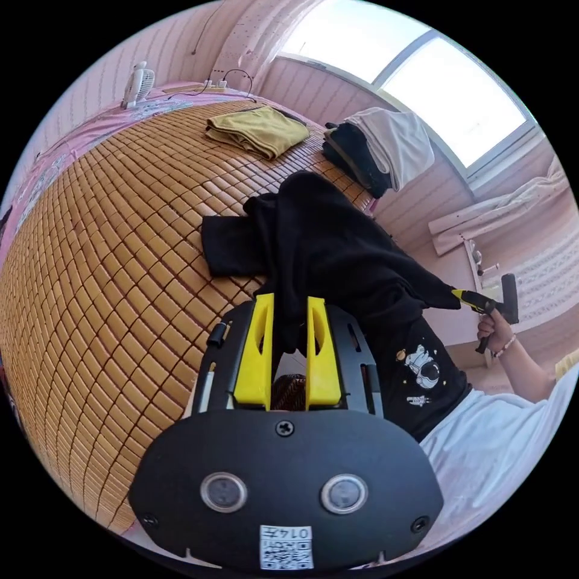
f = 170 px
Please report the distance between the lens and point <348, 159>. Use inches. 15.7
Not the pixel distance, the real one: how far is point <306, 421> from point <274, 418>, in inches? 0.4
At what distance from the camera does point <306, 421> appear, in inches? 1.8
Say the depth of point <274, 418>. Use inches. 1.9
